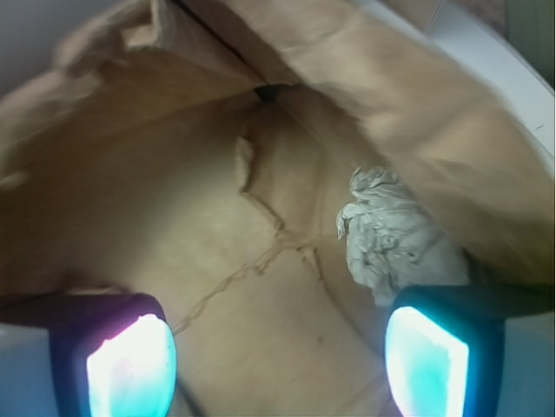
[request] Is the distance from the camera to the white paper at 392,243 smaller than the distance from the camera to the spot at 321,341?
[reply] Yes
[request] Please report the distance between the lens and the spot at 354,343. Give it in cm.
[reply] 14.5 cm
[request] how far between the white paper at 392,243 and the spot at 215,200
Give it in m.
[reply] 0.098 m
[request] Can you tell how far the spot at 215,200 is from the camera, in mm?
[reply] 168 mm
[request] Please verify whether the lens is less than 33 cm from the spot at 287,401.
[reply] Yes
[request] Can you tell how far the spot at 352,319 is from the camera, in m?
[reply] 0.146 m
